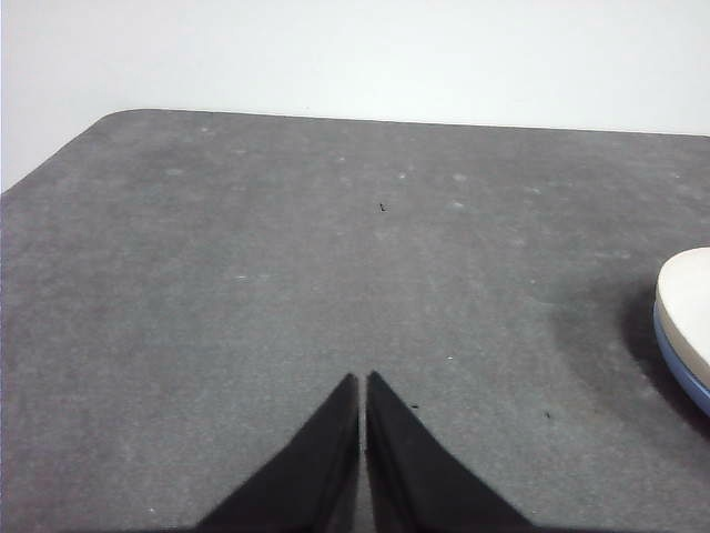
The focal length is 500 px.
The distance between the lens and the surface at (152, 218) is 16.8 inches.
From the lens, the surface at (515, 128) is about 28.3 inches away.
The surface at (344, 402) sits 4.1 inches from the camera.
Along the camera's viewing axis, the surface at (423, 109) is 27.5 inches out.
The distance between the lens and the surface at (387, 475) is 3.4 inches.
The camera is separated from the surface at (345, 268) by 15.2 inches.
